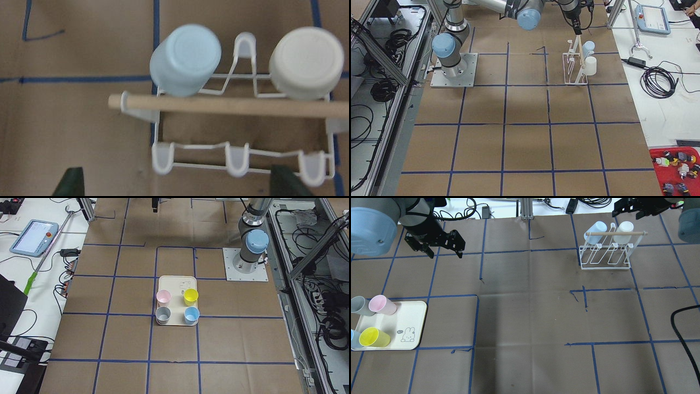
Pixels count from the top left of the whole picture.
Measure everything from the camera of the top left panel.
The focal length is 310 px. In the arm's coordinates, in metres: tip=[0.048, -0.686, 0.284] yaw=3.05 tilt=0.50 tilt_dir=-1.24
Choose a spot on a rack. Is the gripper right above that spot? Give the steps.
Rack: at (237, 162)
Going straight down, the gripper lands at: (208, 171)
Error right in the image ≈ 0.034 m
Error up in the image ≈ 0.007 m
Image right, in the arm's axes = (cos(yaw), sin(yaw)) = (cos(3.05), sin(3.05)) = (-0.996, 0.091)
Image up, in the arm's axes = (-sin(yaw), cos(yaw)) = (-0.091, -0.996)
Move = error right × image right + error up × image up = 0.034 × (-0.996, 0.091) + 0.007 × (-0.091, -0.996) = (-0.035, -0.004) m
Target = tip + move = (0.048, -0.686) + (-0.035, -0.004) = (0.013, -0.690) m
Length of the move = √((-0.035)² + (-0.004)²) = 0.035 m
Lined up (within 0.02 m)? 0.035 ≥ 0.02, so no
